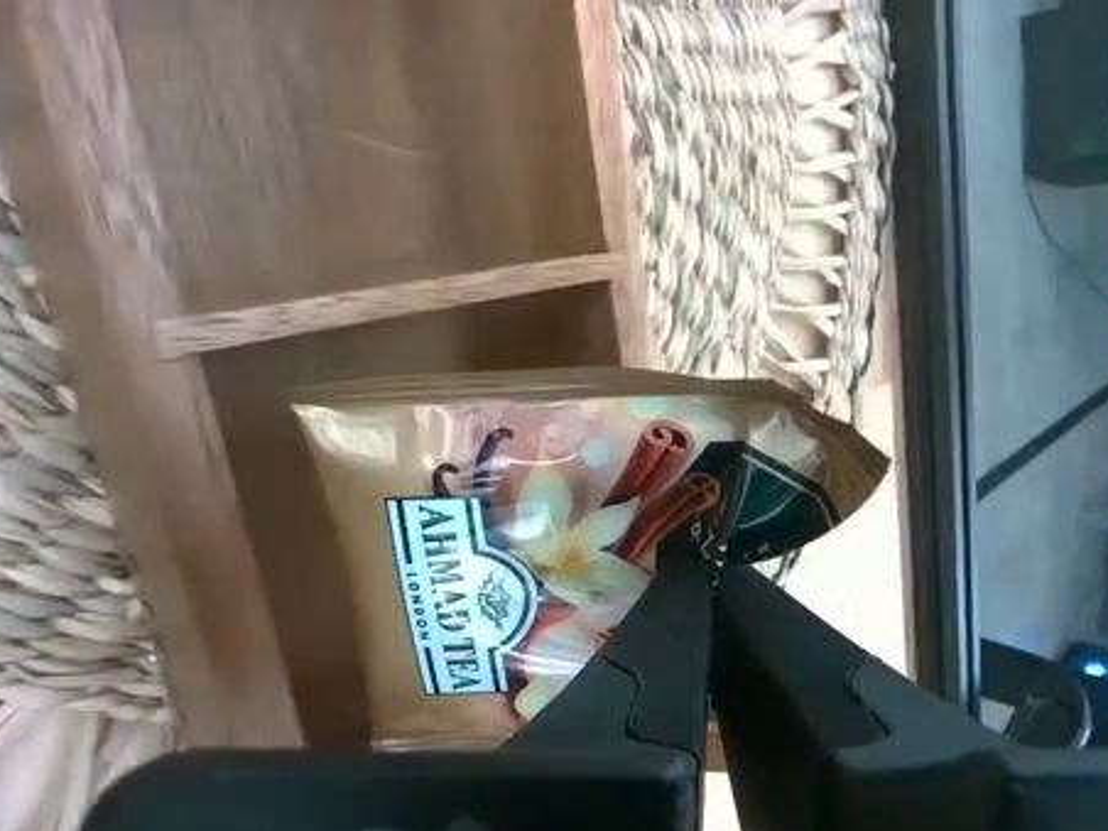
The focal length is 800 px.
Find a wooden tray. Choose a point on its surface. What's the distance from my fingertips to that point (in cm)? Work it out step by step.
Where the fingertips would meet: at (705, 582), depth ≈ 10.9 cm
Wooden tray: at (319, 172), depth ≈ 13.8 cm
Forward = object depth - fingertip depth = 13.8 - 10.9 = 2.9 cm
Right of the fingertips ≈ -6.4 cm
Down from the fingertips ≈ -6.6 cm
Total distance = √(forward² + right² + down²) = √(2.9² + (-6.4)² + (-6.6)²) = 9.6 cm
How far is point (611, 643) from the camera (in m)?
0.078
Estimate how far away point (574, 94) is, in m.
0.125
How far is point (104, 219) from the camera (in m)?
0.084
